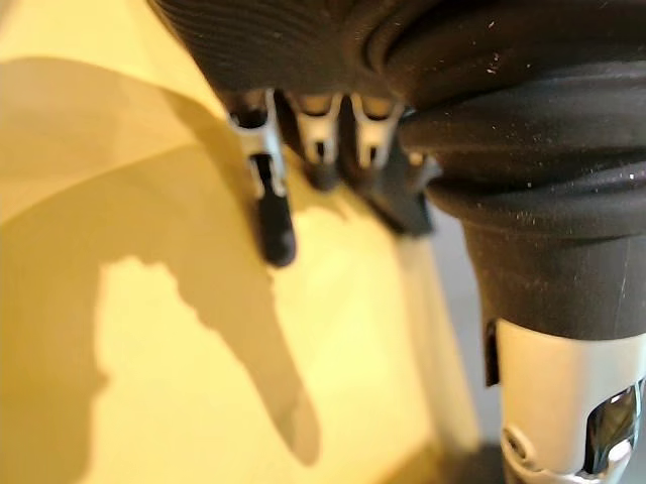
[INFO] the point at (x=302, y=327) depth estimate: 10.4 centimetres
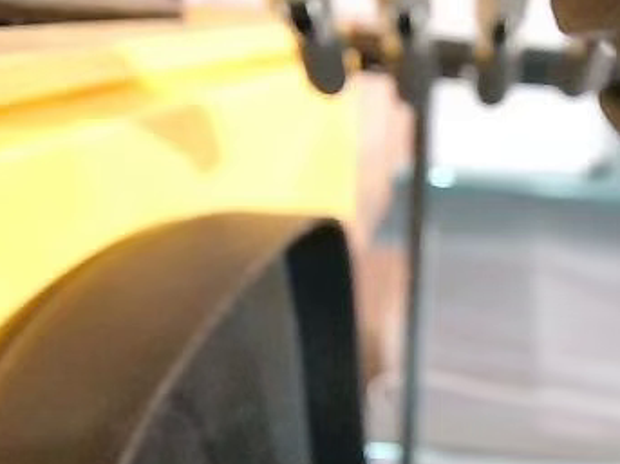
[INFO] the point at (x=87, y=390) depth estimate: 10.0 centimetres
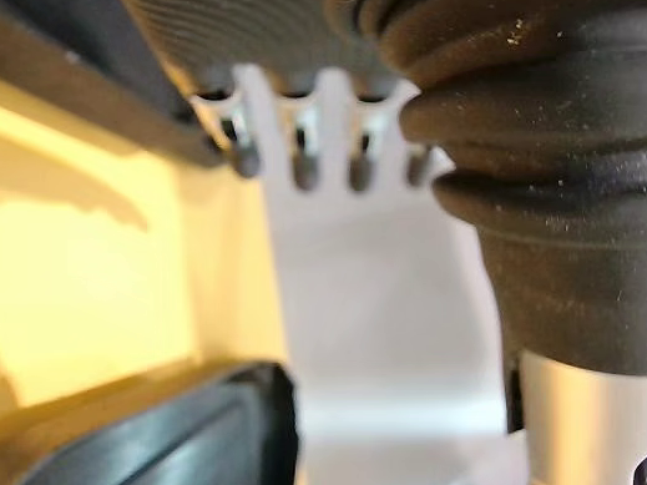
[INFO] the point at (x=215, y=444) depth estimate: 23.9 centimetres
